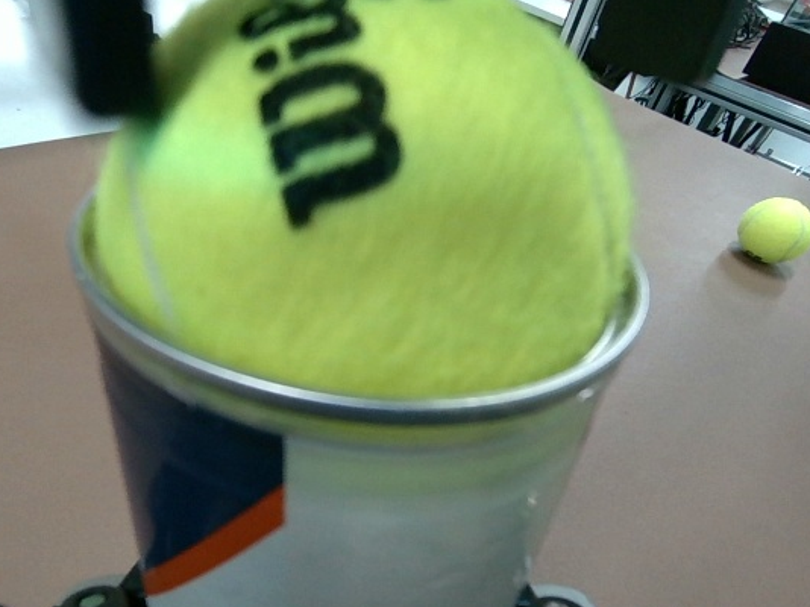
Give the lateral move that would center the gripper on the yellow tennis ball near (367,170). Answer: For the yellow tennis ball near (367,170): 0.01m to the right.
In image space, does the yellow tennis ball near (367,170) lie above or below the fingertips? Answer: The yellow tennis ball near (367,170) appears above the fingertips in the image.
